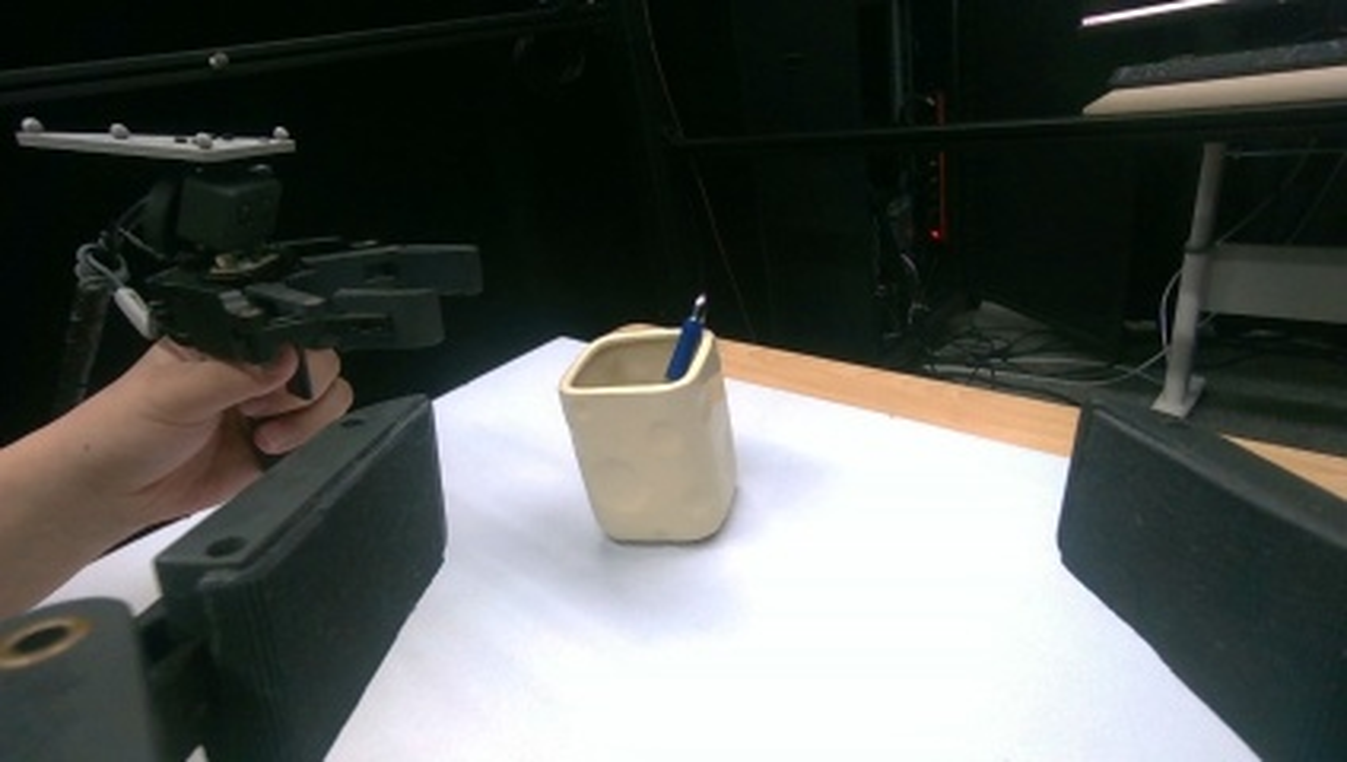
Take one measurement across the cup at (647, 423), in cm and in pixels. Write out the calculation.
Physical span ≈ 13.1 cm
Endpoints: (633, 332), (666, 542)
Span in pixels = √((666 - 633)² + (542 - 332)²) = 213 px
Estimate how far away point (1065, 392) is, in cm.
169.8
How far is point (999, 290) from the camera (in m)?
1.955
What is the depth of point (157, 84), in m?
0.880
